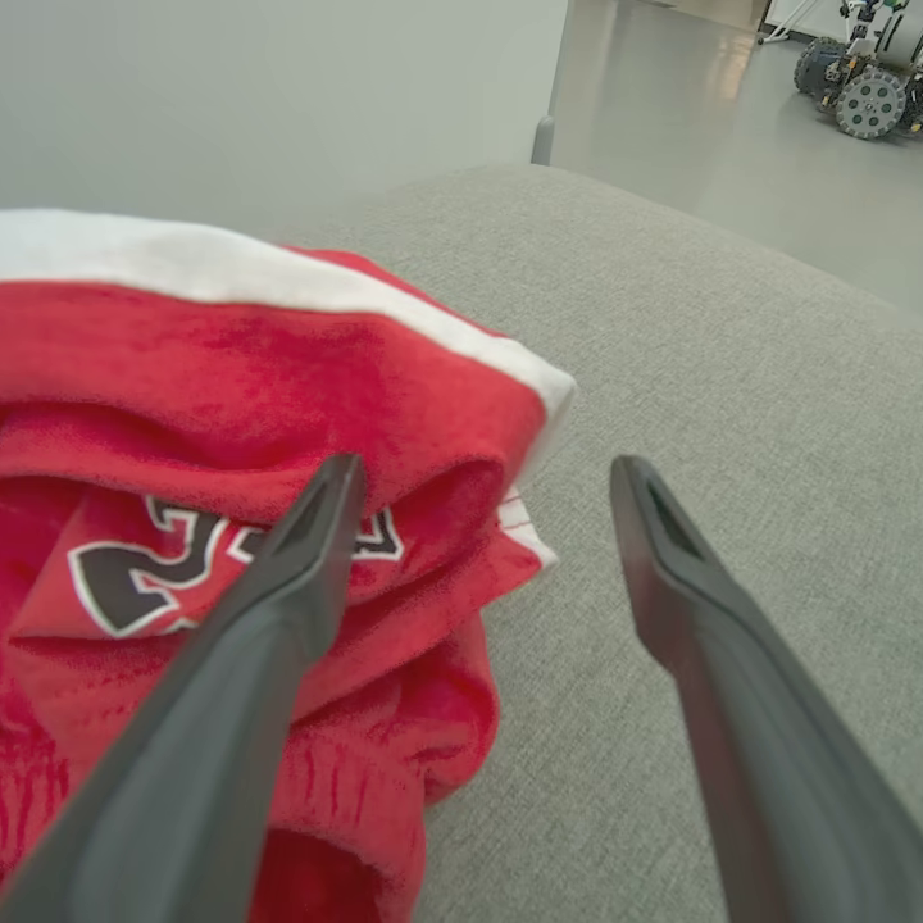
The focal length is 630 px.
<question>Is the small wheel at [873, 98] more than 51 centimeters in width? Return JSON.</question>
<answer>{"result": false}</answer>
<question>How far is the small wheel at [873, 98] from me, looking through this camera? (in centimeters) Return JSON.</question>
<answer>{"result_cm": 199.4}</answer>
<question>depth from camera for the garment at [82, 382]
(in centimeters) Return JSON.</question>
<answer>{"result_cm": 8.5}</answer>
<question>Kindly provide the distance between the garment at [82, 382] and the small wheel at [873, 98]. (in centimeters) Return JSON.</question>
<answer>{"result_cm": 260.5}</answer>
